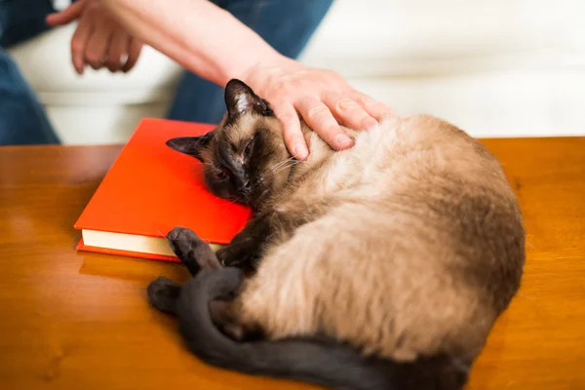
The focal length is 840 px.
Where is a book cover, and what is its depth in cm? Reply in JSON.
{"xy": [156, 198], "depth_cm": 83.6}
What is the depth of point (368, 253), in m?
0.702
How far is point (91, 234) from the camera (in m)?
0.805
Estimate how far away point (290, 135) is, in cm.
89.0
